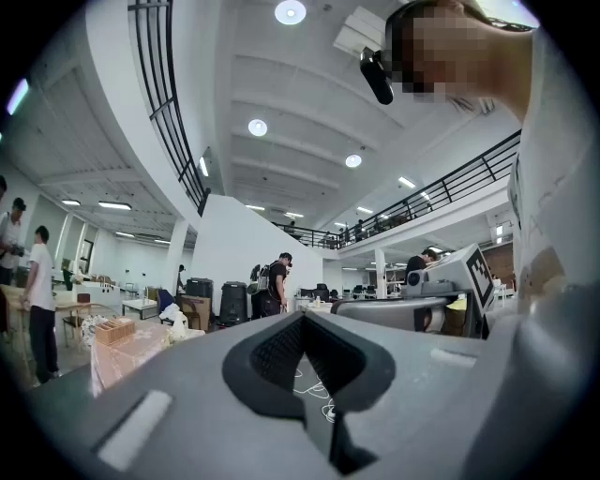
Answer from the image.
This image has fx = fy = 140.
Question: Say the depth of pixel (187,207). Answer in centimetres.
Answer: 269.4

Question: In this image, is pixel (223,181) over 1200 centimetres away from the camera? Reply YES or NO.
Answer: NO

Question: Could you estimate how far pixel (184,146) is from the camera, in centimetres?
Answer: 217.2

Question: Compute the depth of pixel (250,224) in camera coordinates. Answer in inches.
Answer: 166.0

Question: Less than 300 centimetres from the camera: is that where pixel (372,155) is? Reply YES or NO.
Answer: NO

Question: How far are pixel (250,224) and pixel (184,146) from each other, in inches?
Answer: 107.0

